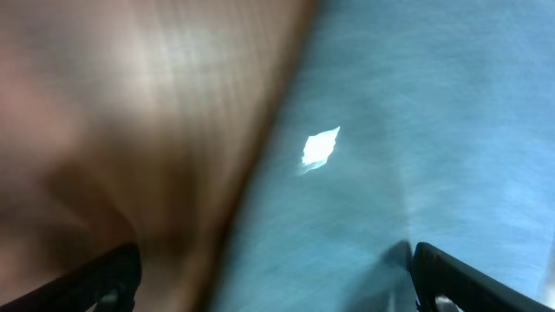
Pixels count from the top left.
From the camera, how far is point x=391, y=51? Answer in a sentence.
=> Point x=391, y=51 sits about 9.7 centimeters away.
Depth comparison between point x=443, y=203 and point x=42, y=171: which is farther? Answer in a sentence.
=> That would be point x=443, y=203.
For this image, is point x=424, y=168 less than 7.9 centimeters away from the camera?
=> No.
